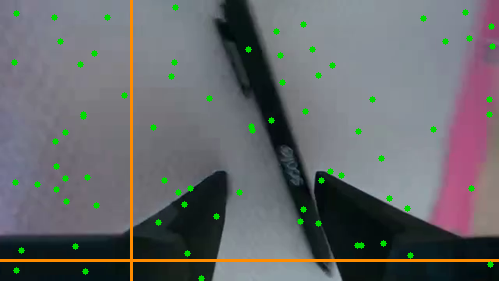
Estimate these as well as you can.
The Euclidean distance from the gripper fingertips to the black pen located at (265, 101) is four centimetres.
